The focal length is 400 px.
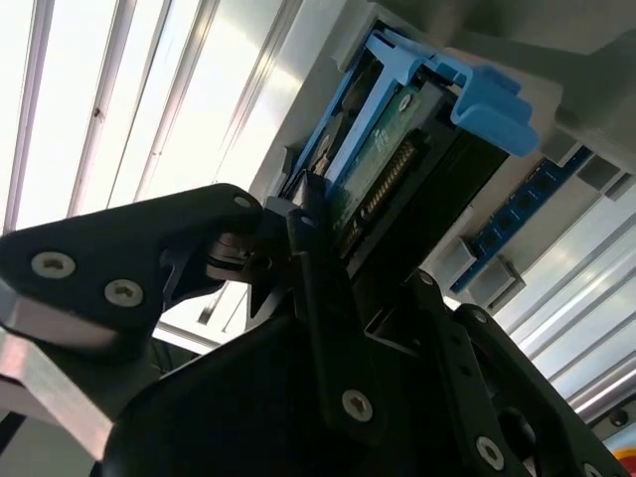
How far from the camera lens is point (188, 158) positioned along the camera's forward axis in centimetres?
26.3

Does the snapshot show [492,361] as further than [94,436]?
Yes

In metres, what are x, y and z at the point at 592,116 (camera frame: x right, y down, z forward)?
(0.074, -0.032, 0.104)

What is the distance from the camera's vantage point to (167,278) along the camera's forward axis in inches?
3.67

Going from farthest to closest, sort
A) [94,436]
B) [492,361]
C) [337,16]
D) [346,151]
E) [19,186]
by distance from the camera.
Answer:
[19,186] > [337,16] > [346,151] > [492,361] > [94,436]

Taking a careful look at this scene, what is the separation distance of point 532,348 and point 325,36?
1.037 feet

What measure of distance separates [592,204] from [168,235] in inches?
11.82

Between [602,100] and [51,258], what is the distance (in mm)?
132

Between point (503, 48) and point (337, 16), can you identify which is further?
point (337, 16)

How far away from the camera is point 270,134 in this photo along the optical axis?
25.4cm

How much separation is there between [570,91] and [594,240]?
23.1 centimetres

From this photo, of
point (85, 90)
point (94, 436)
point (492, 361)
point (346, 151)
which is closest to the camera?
point (94, 436)

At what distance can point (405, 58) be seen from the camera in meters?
0.12

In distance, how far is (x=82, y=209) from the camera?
0.28m

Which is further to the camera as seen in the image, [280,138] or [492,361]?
[280,138]

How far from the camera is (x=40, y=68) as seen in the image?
234 millimetres

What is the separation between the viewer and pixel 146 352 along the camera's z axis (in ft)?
0.23

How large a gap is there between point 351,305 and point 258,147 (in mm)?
191

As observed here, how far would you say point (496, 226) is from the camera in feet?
0.88

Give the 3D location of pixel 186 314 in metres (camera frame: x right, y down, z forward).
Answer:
(-0.111, 0.067, 0.336)

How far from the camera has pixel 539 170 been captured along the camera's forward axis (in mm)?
251

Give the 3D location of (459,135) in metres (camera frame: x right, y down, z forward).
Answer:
(0.034, -0.024, 0.094)

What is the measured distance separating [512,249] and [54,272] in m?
0.29
